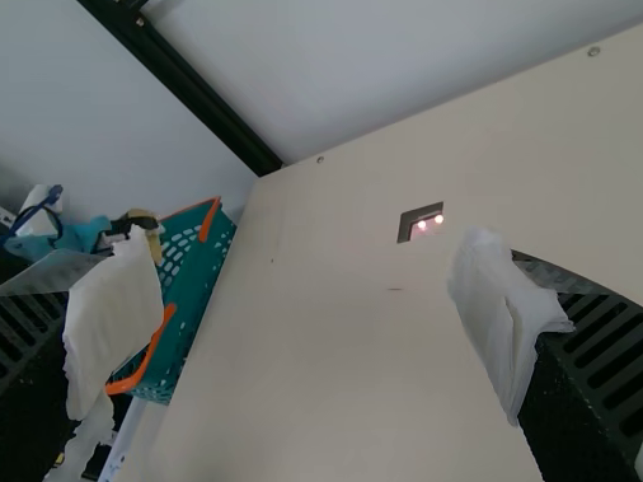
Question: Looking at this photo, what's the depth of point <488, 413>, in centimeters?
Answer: Maybe 43.6 centimeters.

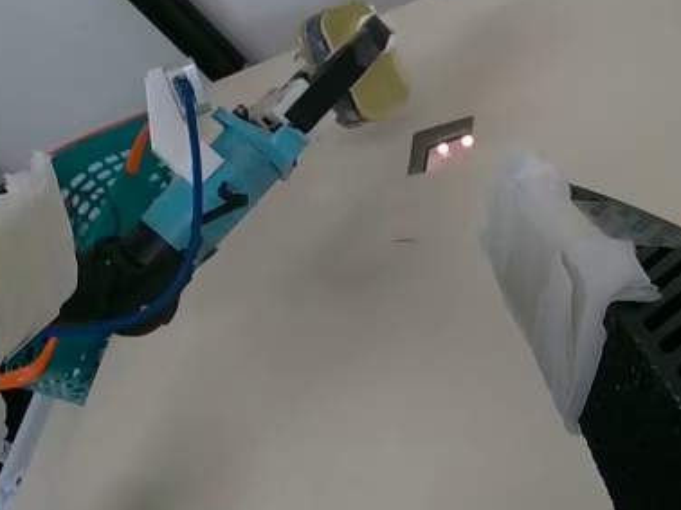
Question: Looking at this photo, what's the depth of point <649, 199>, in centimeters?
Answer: Maybe 48.9 centimeters.

